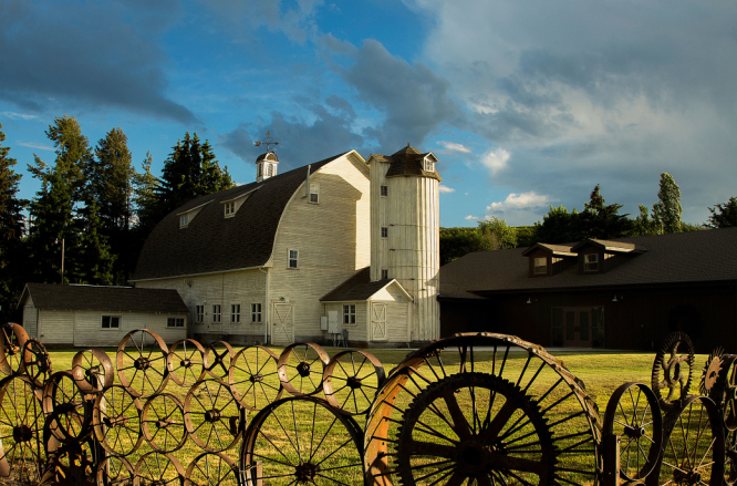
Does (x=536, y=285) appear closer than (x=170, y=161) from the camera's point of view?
Yes

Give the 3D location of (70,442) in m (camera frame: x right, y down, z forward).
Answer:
(-2.65, 1.77, 5.77)

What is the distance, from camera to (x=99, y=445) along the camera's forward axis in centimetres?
574

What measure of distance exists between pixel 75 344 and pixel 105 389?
84.8 feet

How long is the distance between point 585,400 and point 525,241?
67212 mm

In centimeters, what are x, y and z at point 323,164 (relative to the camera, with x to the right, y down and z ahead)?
(-212, -367, 3101)

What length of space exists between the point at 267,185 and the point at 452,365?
18166 millimetres

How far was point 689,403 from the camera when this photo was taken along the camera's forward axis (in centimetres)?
450

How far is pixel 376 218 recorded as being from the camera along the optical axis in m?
29.7

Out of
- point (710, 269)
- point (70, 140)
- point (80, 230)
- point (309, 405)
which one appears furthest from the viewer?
point (70, 140)

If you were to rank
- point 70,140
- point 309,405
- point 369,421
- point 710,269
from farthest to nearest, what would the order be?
point 70,140
point 710,269
point 309,405
point 369,421

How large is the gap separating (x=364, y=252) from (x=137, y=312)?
11.1 metres

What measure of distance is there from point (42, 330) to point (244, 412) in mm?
26240

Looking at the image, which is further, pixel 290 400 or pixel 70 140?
pixel 70 140

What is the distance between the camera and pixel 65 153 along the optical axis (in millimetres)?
56554

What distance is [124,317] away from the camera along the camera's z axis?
30330 millimetres

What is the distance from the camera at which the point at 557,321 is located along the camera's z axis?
2899 centimetres

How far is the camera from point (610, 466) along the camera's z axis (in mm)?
3797

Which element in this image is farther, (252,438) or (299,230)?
(299,230)

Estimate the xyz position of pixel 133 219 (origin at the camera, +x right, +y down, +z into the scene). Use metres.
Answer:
(-20.74, -2.04, 57.72)

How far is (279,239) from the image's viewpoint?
2913cm

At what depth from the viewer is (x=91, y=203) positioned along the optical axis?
4905cm

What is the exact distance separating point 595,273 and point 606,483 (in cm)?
2592
